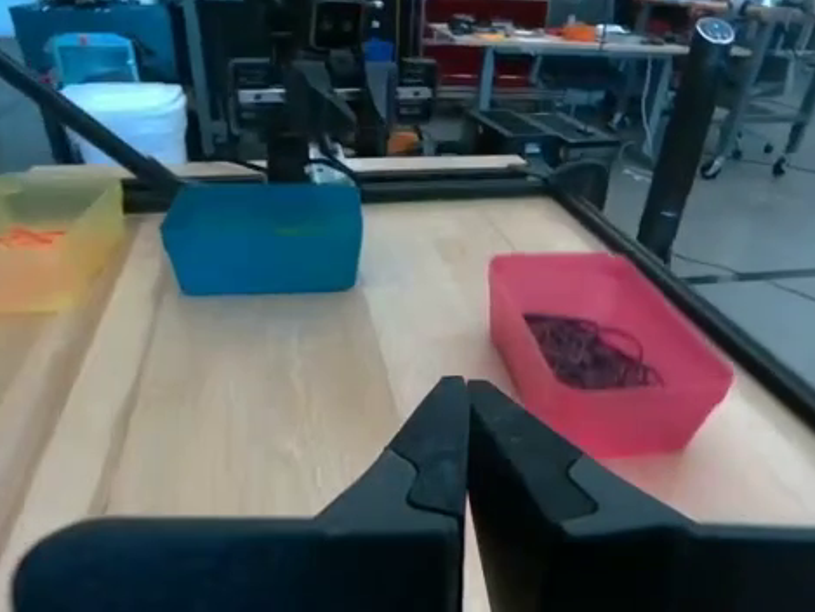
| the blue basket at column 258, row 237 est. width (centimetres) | 17 |
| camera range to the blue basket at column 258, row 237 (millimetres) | 504 |
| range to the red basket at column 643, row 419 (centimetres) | 37 |
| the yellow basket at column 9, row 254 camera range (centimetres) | 46 |
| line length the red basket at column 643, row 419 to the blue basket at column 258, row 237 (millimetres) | 349 |
